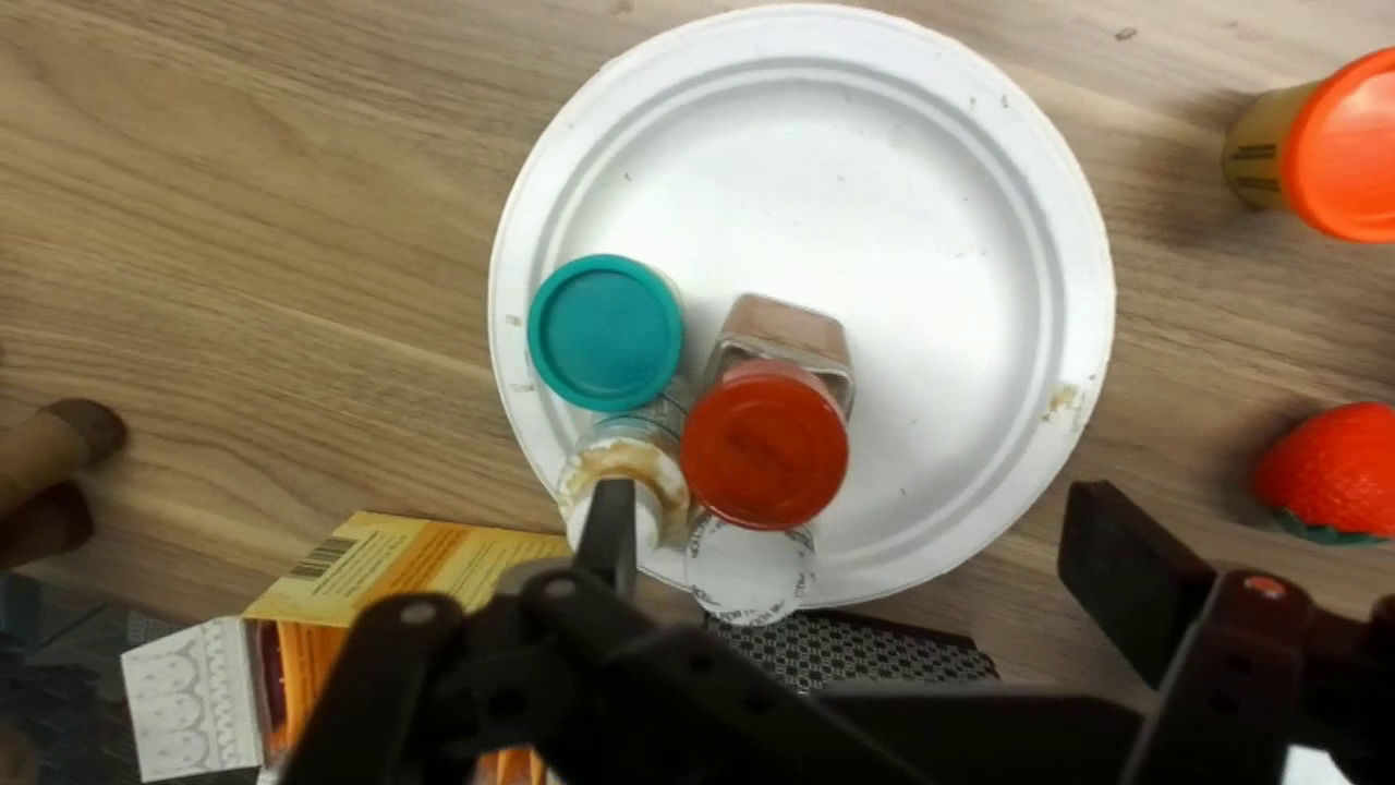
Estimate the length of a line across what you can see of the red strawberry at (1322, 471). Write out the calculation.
Physical size ≈ 4.1 cm
Edge pixels: (1322, 411), (1322, 533)
Apparent size = 533 − 411 = 122 px
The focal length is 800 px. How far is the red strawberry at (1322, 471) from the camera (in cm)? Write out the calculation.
Distance = focal length × physical size / apparent size = 800 × 4.1 / 122 = 26.9 cm
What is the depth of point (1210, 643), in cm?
9.5
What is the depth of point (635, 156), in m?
0.278
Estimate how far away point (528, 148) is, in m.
0.295
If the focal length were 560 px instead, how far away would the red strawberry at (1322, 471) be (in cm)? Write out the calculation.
Distance = focal length × physical size / apparent size = 560 × 4.1 / 122 = 18.8 cm
